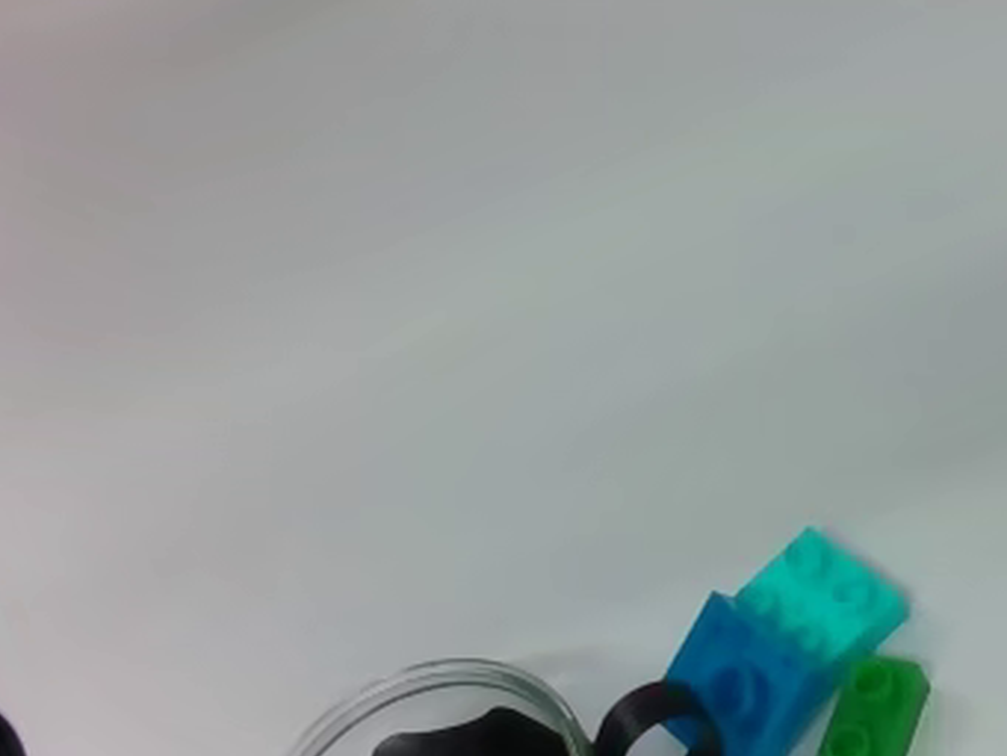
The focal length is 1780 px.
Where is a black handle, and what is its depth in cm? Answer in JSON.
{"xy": [657, 704], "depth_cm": 36.3}
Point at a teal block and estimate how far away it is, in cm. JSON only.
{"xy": [819, 595], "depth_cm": 40.0}
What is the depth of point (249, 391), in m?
0.52
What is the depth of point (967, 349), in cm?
44.1
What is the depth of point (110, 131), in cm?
61.6
